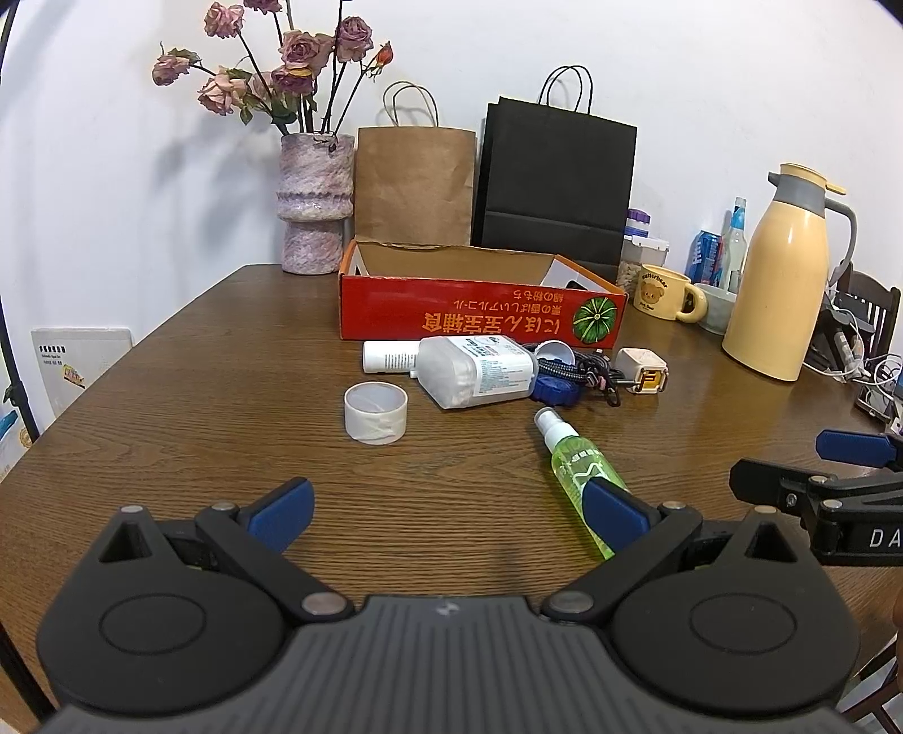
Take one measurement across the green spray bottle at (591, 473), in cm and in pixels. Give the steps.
Real span: about 3.2 cm
Endpoints: (564, 490), (610, 463)
Apparent span = sqrt((610 - 564)^2 + (490 - 463)^2) = 53 px
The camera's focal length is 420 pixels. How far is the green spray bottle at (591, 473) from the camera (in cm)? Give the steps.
Depth = focal length * real span / apparent span = 420 * 3.2 / 53 = 25.4 cm
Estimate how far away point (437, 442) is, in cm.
29.3
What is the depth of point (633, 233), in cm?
68.2
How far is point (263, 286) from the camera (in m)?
0.596
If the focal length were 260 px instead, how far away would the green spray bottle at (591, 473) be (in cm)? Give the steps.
Depth = focal length * real span / apparent span = 260 * 3.2 / 53 = 15.7 cm
